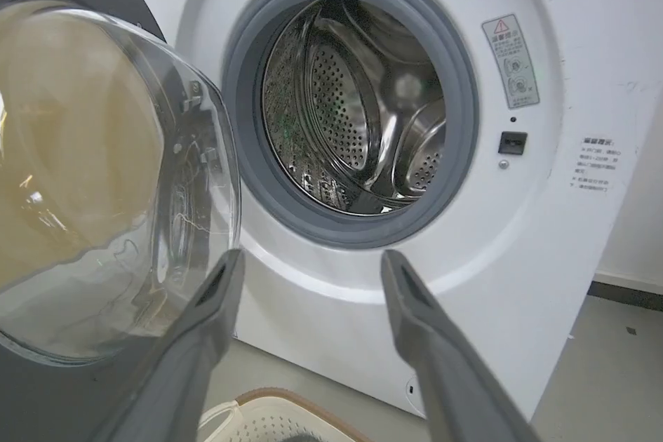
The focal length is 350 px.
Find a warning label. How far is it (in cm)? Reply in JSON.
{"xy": [511, 60], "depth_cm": 30.1}
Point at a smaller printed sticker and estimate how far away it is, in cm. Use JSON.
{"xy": [595, 163], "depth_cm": 29.0}
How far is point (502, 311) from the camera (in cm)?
39.9
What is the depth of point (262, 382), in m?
0.67
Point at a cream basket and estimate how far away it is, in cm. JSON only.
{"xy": [291, 400], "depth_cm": 47.2}
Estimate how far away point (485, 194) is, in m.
0.37
